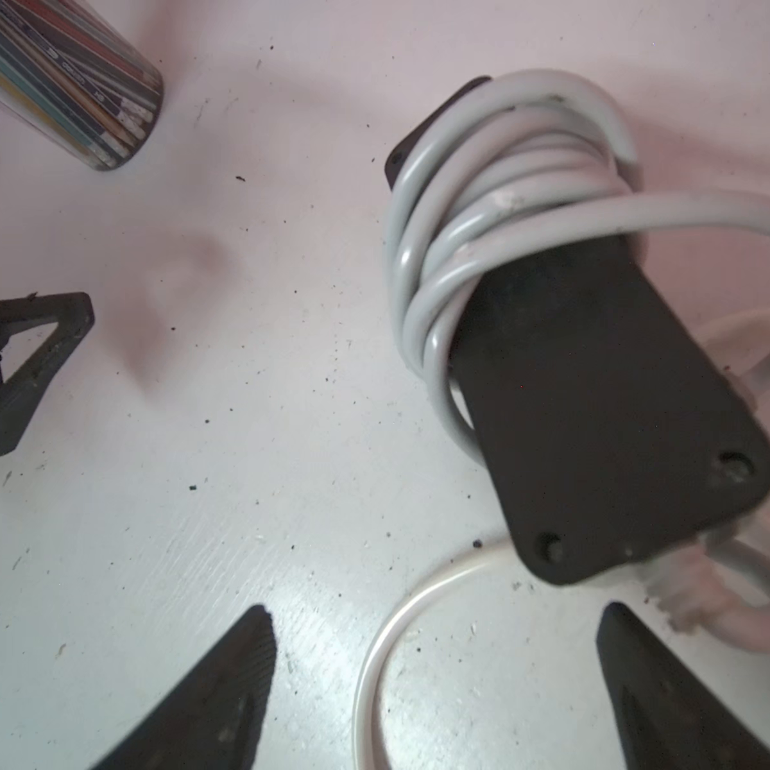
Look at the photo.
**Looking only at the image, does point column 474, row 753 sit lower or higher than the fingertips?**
lower

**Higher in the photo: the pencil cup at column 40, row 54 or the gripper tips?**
the pencil cup at column 40, row 54

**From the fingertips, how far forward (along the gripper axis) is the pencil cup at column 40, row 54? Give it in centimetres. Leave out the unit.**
24.3

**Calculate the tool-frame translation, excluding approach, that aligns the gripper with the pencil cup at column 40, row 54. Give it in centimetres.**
left by 23.3 / up by 13.7

